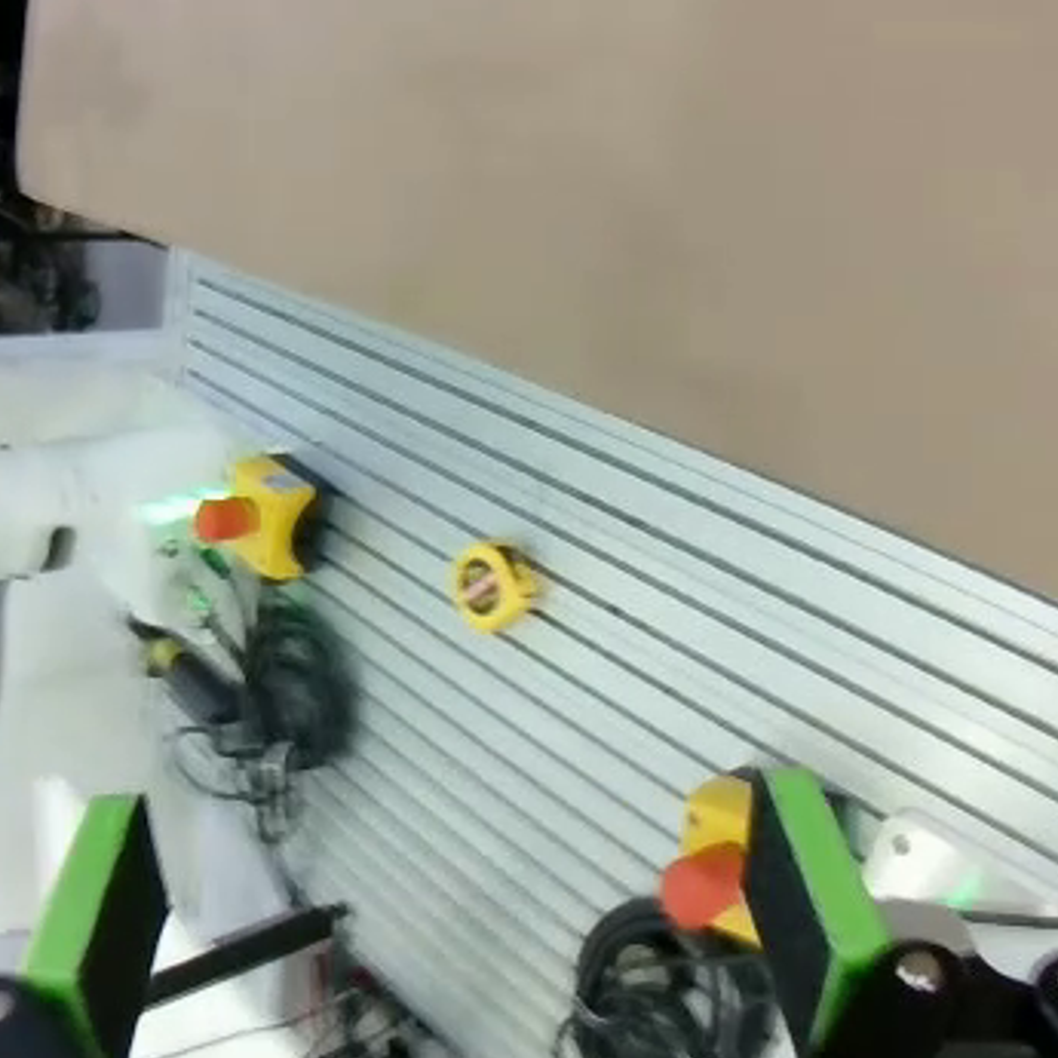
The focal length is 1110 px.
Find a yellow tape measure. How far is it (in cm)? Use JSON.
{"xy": [498, 584], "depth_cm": 73.7}
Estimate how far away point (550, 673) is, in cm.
73.7
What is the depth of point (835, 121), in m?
0.389
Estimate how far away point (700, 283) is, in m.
0.449
